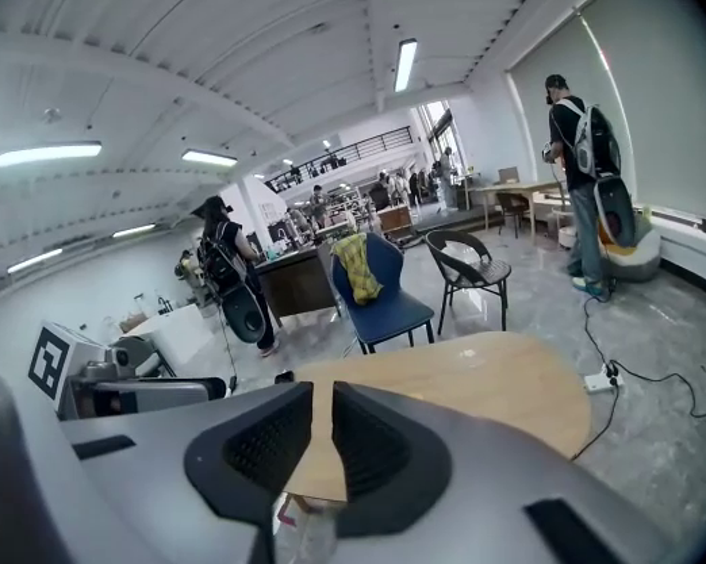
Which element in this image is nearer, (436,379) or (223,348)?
(436,379)

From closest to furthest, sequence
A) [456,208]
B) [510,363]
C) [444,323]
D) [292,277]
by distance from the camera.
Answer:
1. [510,363]
2. [444,323]
3. [292,277]
4. [456,208]

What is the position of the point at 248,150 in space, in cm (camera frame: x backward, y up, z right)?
(-328.8, 261.0, -199.1)

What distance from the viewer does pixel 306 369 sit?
75.8 cm

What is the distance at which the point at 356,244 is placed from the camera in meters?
1.162

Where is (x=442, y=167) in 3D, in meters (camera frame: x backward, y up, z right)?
(-3.964, 2.454, 1.979)

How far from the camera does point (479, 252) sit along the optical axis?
4.468 ft

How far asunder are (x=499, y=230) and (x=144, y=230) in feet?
24.473

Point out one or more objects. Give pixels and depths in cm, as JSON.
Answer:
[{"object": "narrow empty slit", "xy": [323, 401], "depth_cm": 59.5}]

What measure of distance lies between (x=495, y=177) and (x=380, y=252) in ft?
12.032

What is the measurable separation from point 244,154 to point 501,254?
467.2 centimetres

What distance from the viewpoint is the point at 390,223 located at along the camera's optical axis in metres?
3.798

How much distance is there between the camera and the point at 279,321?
219.9 centimetres

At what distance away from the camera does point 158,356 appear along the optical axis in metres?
1.295

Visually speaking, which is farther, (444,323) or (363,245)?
(444,323)

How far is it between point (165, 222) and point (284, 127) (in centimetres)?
390.8

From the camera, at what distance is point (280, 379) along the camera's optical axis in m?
0.725

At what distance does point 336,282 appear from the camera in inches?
44.80
